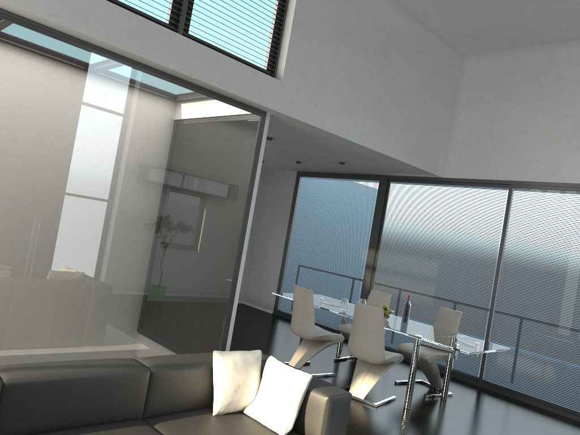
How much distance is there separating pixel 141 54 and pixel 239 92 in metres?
0.99

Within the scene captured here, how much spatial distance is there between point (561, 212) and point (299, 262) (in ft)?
14.4

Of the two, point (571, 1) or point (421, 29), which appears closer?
point (571, 1)

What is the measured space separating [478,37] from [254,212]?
16.9ft

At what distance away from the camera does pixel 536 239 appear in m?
6.24

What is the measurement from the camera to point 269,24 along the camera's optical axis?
197 inches

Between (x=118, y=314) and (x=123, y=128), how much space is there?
5.00 feet

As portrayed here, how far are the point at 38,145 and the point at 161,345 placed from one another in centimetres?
199

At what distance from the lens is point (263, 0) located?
16.1 ft

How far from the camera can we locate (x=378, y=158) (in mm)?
6604

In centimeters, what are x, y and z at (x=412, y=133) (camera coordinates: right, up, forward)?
(161, 111, 662)

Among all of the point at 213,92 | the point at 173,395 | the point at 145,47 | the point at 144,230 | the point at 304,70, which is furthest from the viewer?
the point at 304,70

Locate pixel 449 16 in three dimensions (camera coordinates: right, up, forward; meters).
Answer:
(1.97, 2.48, 6.20)

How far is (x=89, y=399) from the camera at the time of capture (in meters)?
2.57

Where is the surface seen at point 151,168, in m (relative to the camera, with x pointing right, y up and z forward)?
(-1.17, 0.41, 4.25)

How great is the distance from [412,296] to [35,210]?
532 centimetres

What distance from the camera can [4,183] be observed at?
11.5 feet

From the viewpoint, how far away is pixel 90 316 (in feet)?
13.2

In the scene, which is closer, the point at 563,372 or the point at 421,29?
the point at 563,372

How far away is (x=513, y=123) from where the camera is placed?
6.66m

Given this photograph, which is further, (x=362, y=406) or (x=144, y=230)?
(x=362, y=406)

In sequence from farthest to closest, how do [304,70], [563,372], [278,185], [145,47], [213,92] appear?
[278,185], [563,372], [304,70], [213,92], [145,47]

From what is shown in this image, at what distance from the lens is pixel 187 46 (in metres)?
4.20
